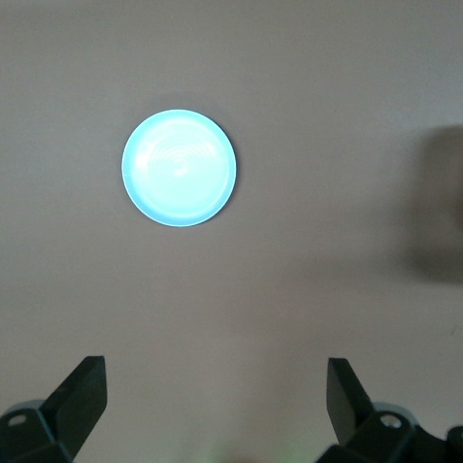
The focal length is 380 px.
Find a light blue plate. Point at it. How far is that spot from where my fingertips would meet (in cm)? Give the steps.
Where the fingertips would meet: at (216, 379), depth ≈ 16.4 cm
Light blue plate: at (180, 164), depth ≈ 61.0 cm
Forward = object depth - fingertip depth = 61.0 - 16.4 = 44.6 cm
Right of the fingertips ≈ -8.7 cm
Down from the fingertips ≈ -18.0 cm
Straight-line distance = √(forward² + right² + down²) = √(44.6² + (-8.7)² + (-18.0)²) = 48.9 cm
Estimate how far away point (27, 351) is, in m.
0.690
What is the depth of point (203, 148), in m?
0.603
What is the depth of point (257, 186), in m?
0.617
